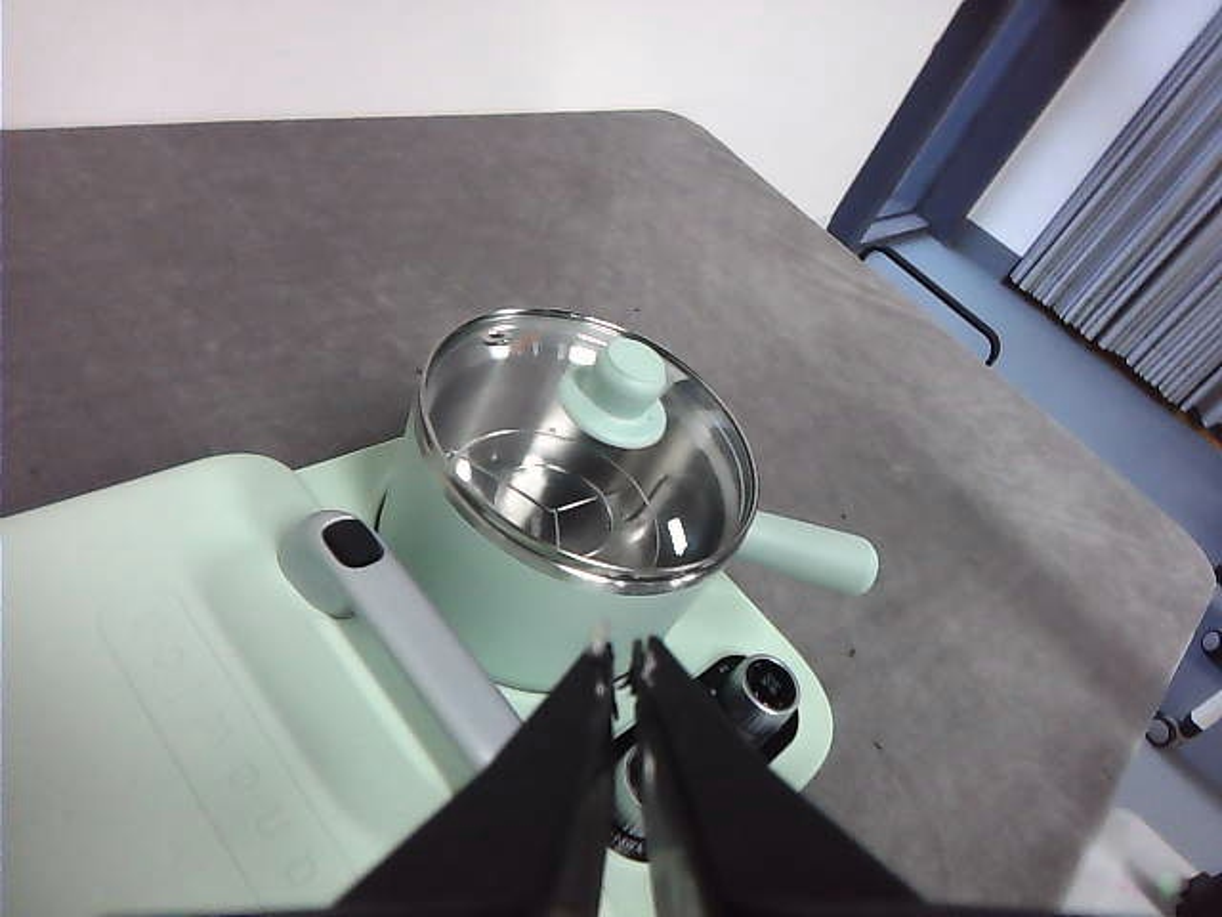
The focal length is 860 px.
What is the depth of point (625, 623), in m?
0.355
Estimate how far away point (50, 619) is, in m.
0.294
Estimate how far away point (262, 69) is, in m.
0.675
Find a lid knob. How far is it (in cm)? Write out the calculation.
Location: (608, 396)
Edges: (612, 342), (612, 444)
Size in the image = 444 − 342 = 102 px
Real size ≈ 4.2 cm
Distance from the camera = focal length × real size ÷ size in the image = 860 × 4.2 ÷ 102 = 35.4 cm
